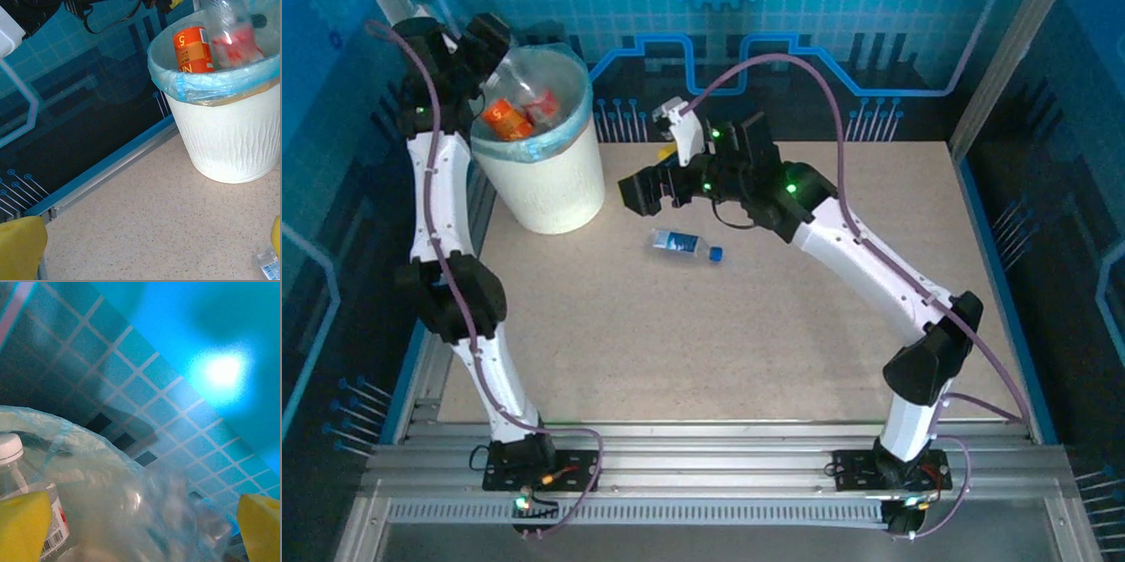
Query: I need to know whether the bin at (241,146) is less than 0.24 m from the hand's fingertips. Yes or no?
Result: No.
